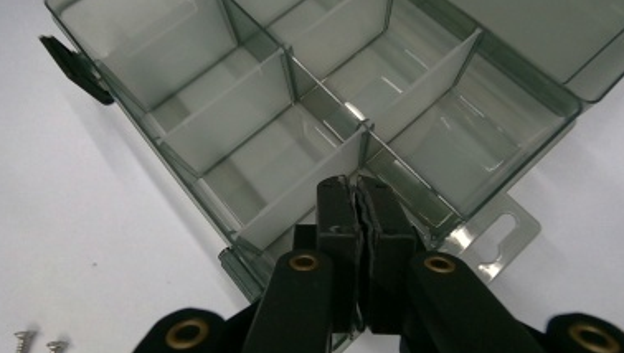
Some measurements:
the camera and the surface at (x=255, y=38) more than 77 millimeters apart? yes
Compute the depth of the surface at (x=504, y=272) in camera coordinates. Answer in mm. 153 millimeters
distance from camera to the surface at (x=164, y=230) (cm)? 17.0 centimeters
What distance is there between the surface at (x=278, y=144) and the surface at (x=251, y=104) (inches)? 1.0 inches
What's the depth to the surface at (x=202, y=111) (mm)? 140 millimeters
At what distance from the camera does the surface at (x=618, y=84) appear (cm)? 17.5 centimeters
